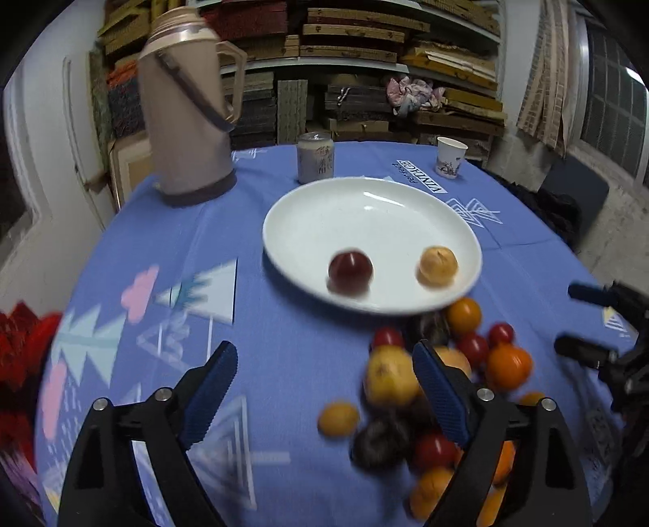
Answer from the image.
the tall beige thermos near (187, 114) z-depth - 28.1 centimetres.
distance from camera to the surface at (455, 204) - 40.0 centimetres.
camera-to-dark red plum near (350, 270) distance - 21.5 centimetres.
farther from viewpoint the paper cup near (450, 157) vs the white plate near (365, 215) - The paper cup.
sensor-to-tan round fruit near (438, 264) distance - 23.0 centimetres.
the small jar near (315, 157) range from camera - 37.7 centimetres.
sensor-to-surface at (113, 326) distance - 20.5 centimetres.
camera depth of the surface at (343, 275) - 21.6 centimetres.
